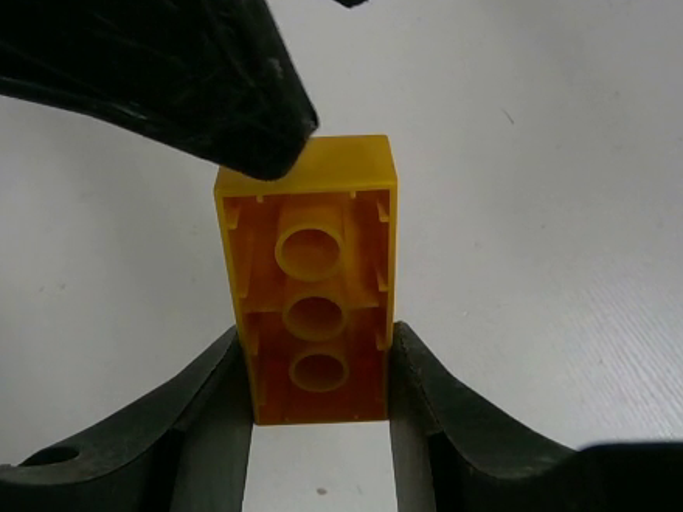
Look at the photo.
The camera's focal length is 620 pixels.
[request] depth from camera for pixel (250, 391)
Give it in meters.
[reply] Roughly 0.132 m.
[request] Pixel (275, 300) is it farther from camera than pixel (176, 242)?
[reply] No.
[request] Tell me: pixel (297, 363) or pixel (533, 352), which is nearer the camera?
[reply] Pixel (297, 363).
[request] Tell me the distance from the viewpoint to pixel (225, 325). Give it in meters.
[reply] Roughly 0.388 m.
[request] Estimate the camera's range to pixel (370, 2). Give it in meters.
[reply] Roughly 0.403 m.
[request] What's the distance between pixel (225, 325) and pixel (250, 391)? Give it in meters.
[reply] Roughly 0.262 m.
